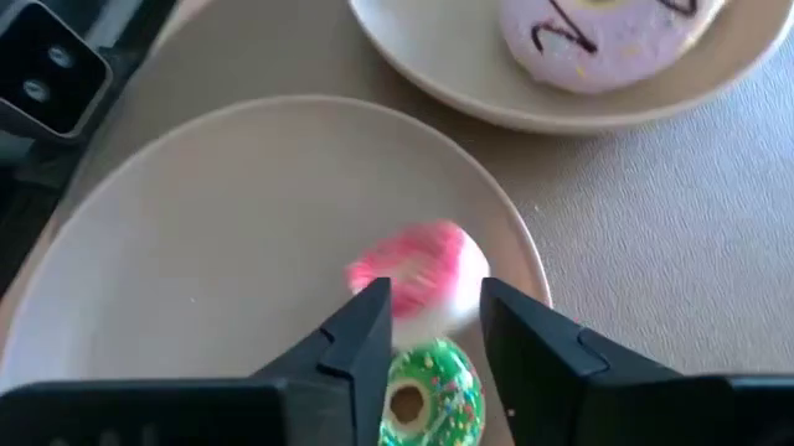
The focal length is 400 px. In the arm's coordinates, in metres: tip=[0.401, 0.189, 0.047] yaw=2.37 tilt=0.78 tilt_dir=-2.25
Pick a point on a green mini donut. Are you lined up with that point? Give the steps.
Green mini donut: pixel (434, 410)
Where the gripper would land if lowered straight down: (441, 309)
Gap right in the image ≈ -0.003 m
Gap up in the image ≈ -0.030 m
Image right, in the arm's axes = (cos(yaw), sin(yaw)) = (cos(2.37), sin(2.37)) = (-0.717, 0.697)
Image up, in the arm's axes = (-sin(yaw), cos(yaw)) = (-0.697, -0.717)
Move = gap right · image right + gap up · image up = -0.003 · (-0.717, 0.697) + (-0.030) · (-0.697, -0.717) = (0.023, 0.019) m
Goal = tip + move = (0.401, 0.189) + (0.023, 0.019) = (0.424, 0.208) m
Distance to move = √(0.023² + 0.019²) = 0.030 m
Lined up (within 0.02 m)? 0.030 ≥ 0.02, so no
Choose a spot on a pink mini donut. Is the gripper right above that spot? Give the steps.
Pink mini donut: pixel (591, 45)
Where the gripper would land if lowered straight down: (441, 309)
Gap right in the image ≈ 0.065 m
Gap up in the image ≈ 0.108 m
Image right, in the arm's axes = (cos(yaw), sin(yaw)) = (cos(2.37), sin(2.37)) = (-0.717, 0.697)
Image up, in the arm's axes = (-sin(yaw), cos(yaw)) = (-0.697, -0.717)
Move = gap right · image right + gap up · image up = 0.065 · (-0.717, 0.697) + 0.108 · (-0.697, -0.717) = (-0.122, -0.032) m
Goal = tip + move = (0.401, 0.189) + (-0.122, -0.032) = (0.279, 0.157) m
Distance to move = √((-0.122)² + (-0.032)²) = 0.126 m
Lined up (within 0.02 m)? 0.126 ≥ 0.02, so no
